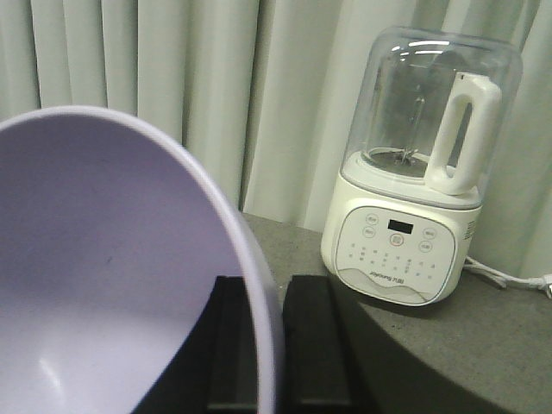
Depth reading at the point at x=479, y=293?

Roughly 0.684 metres from the viewpoint.

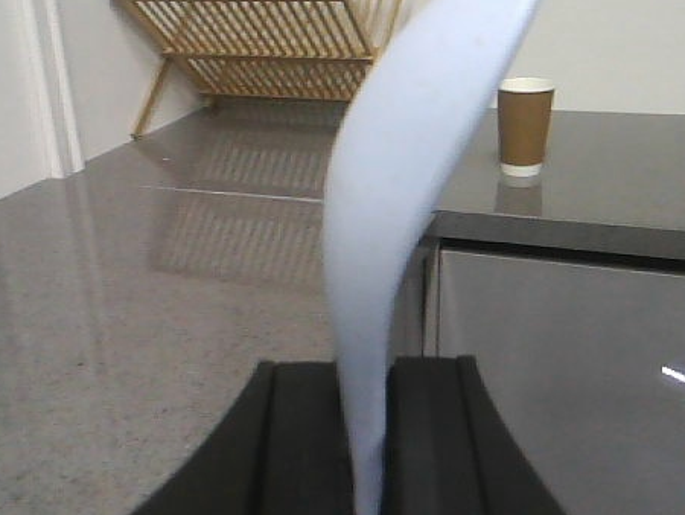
Depth reading at the point at x=289, y=57?

Roughly 1.367 metres from the viewpoint.

